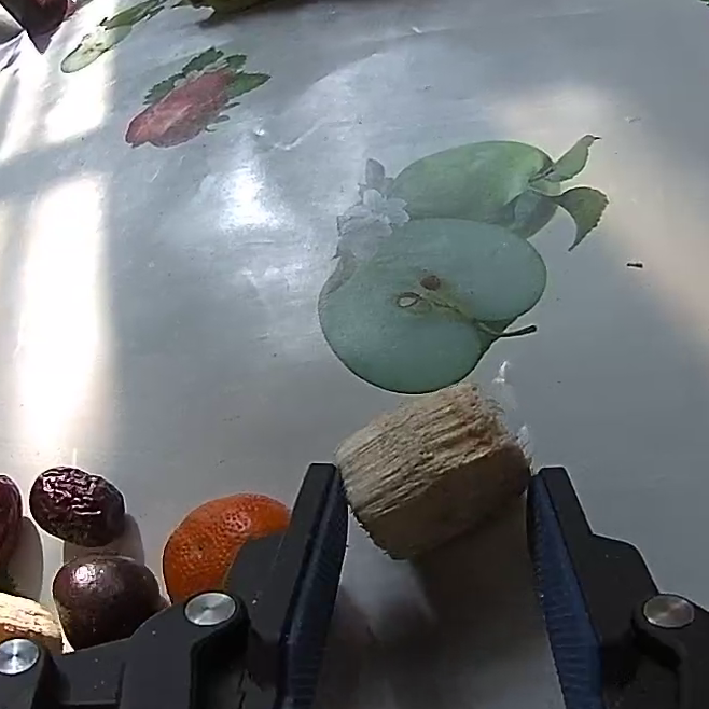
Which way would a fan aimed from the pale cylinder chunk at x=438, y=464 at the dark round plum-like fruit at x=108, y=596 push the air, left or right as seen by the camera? left
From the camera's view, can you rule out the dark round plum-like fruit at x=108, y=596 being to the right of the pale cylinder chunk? yes
